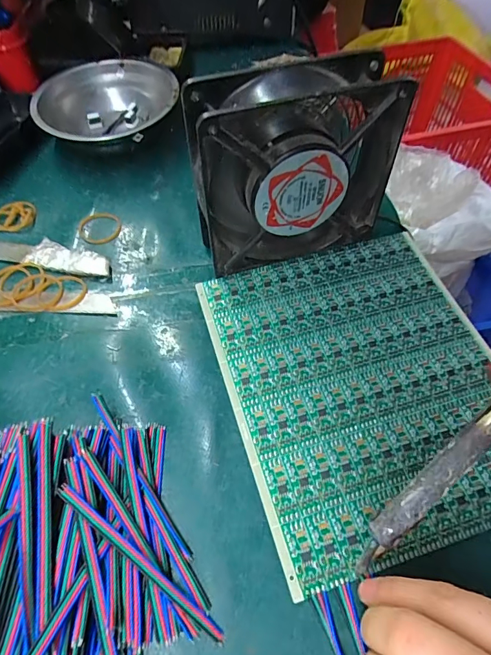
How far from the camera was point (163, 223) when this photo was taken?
12.90 inches

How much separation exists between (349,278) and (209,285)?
0.322 feet

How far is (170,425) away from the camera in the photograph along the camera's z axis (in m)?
0.23

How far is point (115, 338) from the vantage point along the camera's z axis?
0.870 ft

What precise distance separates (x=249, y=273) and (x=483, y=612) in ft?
0.71

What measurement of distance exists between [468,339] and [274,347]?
0.12 meters

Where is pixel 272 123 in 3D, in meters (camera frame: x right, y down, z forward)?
(0.016, -0.122, 0.247)

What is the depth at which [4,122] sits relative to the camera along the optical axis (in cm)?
39.0

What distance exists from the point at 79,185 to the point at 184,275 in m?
0.14

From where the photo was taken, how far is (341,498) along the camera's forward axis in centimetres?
21.2

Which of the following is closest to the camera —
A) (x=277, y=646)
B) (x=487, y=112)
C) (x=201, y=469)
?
(x=277, y=646)

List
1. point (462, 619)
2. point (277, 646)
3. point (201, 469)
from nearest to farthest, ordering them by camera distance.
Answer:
point (462, 619), point (277, 646), point (201, 469)

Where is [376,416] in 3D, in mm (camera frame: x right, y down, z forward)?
(75, 51, 236)

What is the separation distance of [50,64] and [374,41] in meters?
2.02

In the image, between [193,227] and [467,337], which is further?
[193,227]

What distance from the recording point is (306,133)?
0.23 metres

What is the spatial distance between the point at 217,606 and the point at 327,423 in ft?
0.34

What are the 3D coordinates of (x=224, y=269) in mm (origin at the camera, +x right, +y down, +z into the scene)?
(-15, -40, 287)

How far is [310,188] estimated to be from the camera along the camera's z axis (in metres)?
0.25

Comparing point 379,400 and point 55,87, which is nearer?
point 379,400

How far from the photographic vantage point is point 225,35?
473mm

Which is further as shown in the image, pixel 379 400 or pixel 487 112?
pixel 487 112

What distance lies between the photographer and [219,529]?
20.5 cm
